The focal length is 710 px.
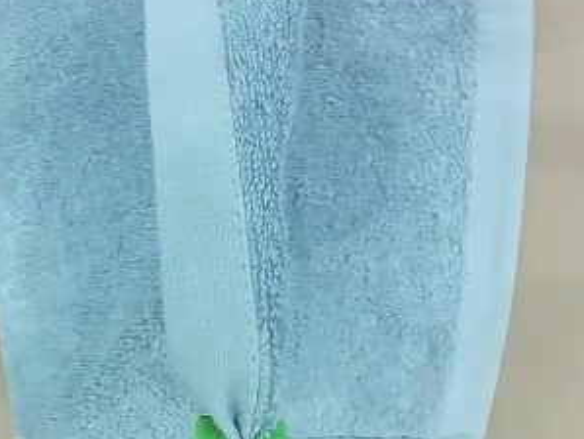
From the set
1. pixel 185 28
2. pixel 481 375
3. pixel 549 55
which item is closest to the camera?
pixel 185 28

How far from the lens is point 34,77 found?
22.2 cm

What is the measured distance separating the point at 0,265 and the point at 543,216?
0.632ft

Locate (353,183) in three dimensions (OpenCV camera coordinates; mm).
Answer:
(20, -12, 233)

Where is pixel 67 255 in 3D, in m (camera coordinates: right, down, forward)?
(-0.077, 0.012, 0.237)

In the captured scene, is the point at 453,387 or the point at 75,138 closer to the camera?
the point at 75,138

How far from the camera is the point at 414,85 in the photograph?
0.741ft

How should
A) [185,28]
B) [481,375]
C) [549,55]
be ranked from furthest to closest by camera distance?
[481,375], [549,55], [185,28]

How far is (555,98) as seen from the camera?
0.755 ft

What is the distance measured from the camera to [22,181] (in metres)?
0.231

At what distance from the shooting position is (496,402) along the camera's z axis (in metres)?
0.257

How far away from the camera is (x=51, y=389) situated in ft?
0.819

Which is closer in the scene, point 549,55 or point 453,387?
point 549,55

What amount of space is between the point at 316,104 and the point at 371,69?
0.021m

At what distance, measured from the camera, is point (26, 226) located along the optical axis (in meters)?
0.234

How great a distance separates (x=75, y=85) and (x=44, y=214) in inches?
1.81

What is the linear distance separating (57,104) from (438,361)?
16.0 centimetres

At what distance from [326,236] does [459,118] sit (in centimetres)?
5.9

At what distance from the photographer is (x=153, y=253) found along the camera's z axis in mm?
238

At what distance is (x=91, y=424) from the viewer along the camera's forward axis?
25.4 cm

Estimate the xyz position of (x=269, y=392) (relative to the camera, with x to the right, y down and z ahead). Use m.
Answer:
(-0.004, 0.035, 0.139)

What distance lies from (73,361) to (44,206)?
0.193ft
